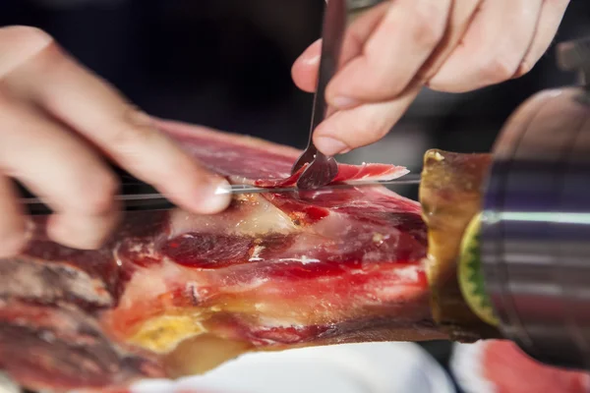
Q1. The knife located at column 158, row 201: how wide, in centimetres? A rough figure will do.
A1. 2 centimetres.

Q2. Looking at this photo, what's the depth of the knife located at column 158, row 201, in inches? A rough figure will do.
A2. 13 inches.

